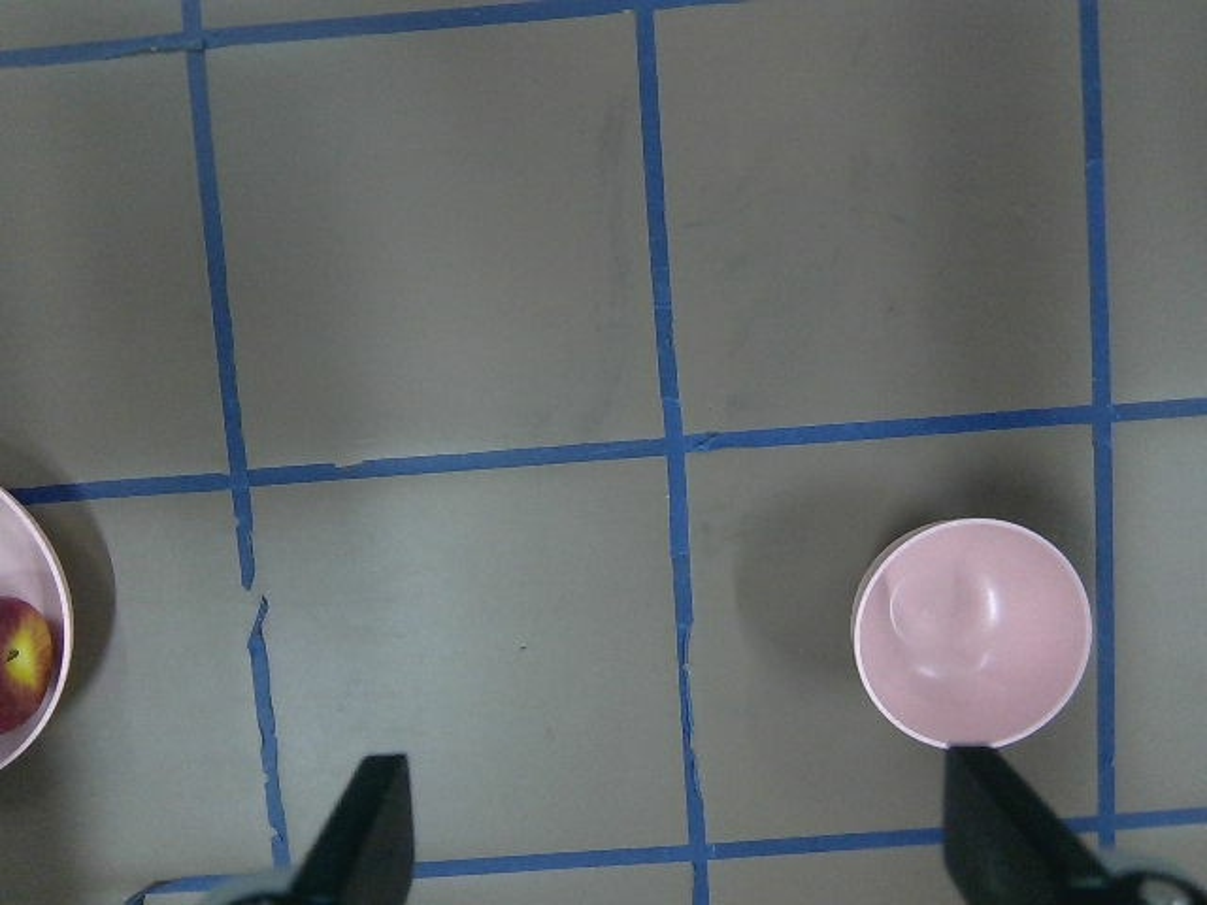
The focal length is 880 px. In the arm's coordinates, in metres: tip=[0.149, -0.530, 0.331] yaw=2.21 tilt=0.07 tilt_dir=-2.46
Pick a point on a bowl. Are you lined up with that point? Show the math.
Bowl: at (970, 623)
Going straight down, the gripper lands at: (636, 540)
Gap right in the image: about 0.185 m
Gap up in the image: about -0.050 m
Image right, in the arm's axes = (cos(yaw), sin(yaw)) = (cos(2.21), sin(2.21)) = (-0.597, 0.803)
Image up, in the arm's axes = (-sin(yaw), cos(yaw)) = (-0.803, -0.597)
Move = gap right * image right + gap up * image up = 0.185 * (-0.597, 0.803) + (-0.050) * (-0.803, -0.597) = (-0.070, 0.178) m
Goal = tip + move = (0.149, -0.530) + (-0.070, 0.178) = (0.079, -0.352) m
Length of the move = sqrt((-0.070)^2 + 0.178^2) = 0.191 m
Lined up (within 0.02 m)? 0.191 >= 0.02, so no
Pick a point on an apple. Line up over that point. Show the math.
Apple: at (27, 645)
Going straight down, the gripper lands at: (636, 540)
Gap right in the image: about -0.329 m
Gap up in the image: about -0.045 m
Image right, in the arm's axes = (cos(yaw), sin(yaw)) = (cos(2.21), sin(2.21)) = (-0.597, 0.803)
Image up, in the arm's axes = (-sin(yaw), cos(yaw)) = (-0.803, -0.597)
Move = gap right * image right + gap up * image up = -0.329 * (-0.597, 0.803) + (-0.045) * (-0.803, -0.597) = (0.233, -0.237) m
Goal = tip + move = (0.149, -0.530) + (0.233, -0.237) = (0.382, -0.767) m
Length of the move = sqrt(0.233^2 + (-0.237)^2) = 0.332 m
Lined up already (within 0.02 m)? 0.332 >= 0.02, so no
